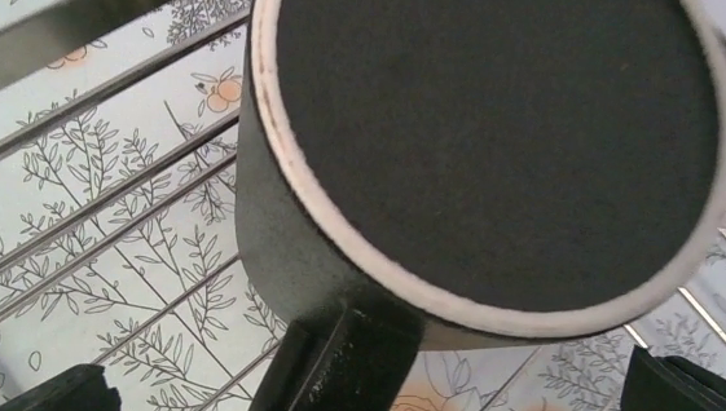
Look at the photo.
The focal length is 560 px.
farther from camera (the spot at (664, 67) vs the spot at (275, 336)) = spot at (275, 336)
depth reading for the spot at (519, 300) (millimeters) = 76
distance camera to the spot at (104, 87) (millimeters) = 211
